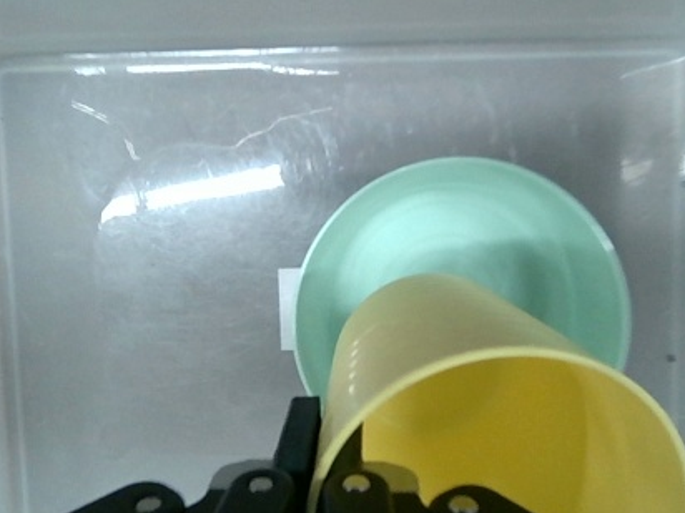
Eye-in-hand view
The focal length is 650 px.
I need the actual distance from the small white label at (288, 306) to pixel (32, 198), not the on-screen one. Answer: About 0.118 metres apart.
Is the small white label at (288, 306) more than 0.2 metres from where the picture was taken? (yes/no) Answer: yes
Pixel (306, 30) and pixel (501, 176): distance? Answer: They're about 0.096 metres apart.
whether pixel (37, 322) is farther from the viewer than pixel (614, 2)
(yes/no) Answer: yes
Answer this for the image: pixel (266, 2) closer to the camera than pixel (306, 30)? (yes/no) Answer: yes
